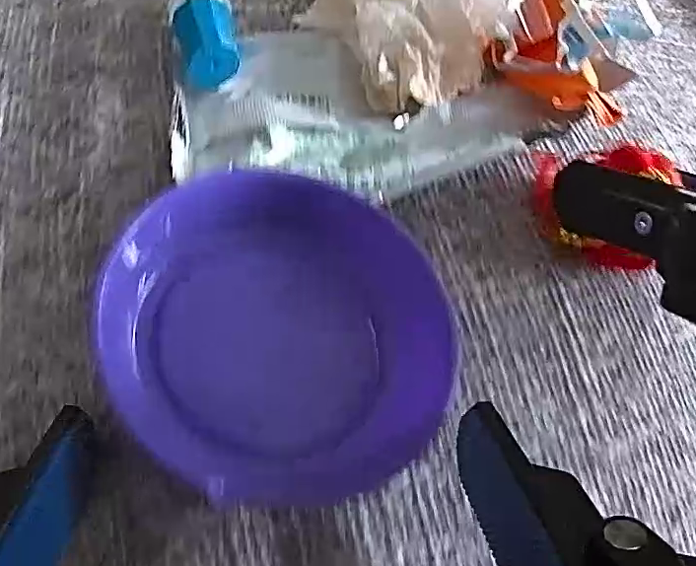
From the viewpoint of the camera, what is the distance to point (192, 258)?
0.435 feet

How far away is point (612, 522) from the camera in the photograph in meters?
0.080

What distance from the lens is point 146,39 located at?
0.560ft

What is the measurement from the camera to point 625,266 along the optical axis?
6.50 inches

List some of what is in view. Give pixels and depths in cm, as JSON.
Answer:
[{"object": "purple dish", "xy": [274, 336], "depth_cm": 13.3}]

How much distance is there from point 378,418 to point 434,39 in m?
0.109

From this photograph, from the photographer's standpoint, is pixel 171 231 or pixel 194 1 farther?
pixel 194 1

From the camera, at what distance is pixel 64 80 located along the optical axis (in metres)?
0.157

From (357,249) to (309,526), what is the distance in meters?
0.064

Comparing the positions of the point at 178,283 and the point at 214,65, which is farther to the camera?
the point at 214,65

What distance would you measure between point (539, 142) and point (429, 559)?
133mm

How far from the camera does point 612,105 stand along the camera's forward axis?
0.552ft

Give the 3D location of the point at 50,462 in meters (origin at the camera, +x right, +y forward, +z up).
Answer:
(-0.049, 0.091, -0.031)

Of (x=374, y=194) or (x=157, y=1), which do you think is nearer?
(x=374, y=194)

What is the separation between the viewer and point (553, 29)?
0.508 feet

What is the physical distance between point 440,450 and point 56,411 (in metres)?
0.085

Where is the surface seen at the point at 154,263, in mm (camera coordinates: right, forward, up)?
(-41, 126, 4)

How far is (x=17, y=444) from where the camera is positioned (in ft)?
0.363
